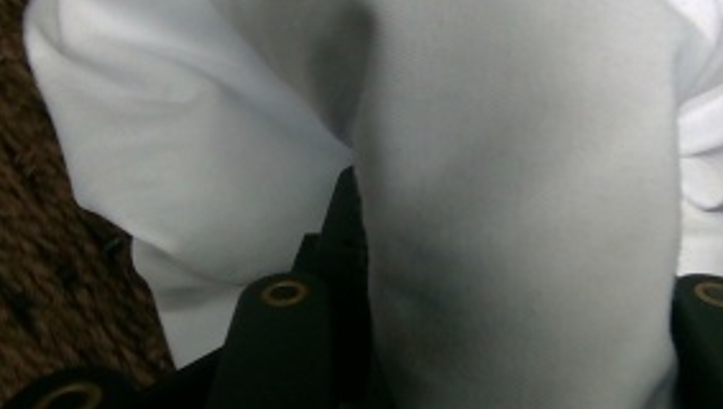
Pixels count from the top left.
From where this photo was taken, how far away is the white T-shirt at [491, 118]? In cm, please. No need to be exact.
Roughly 6 cm from the viewpoint.
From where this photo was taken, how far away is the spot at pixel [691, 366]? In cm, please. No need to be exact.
Roughly 6 cm from the viewpoint.
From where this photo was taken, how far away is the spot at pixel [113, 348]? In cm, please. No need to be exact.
Roughly 14 cm from the viewpoint.
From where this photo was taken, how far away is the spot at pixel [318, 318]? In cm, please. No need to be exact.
Roughly 7 cm from the viewpoint.
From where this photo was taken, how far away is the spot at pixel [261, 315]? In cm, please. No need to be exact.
Roughly 7 cm from the viewpoint.
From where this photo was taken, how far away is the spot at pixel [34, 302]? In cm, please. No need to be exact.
Roughly 14 cm from the viewpoint.
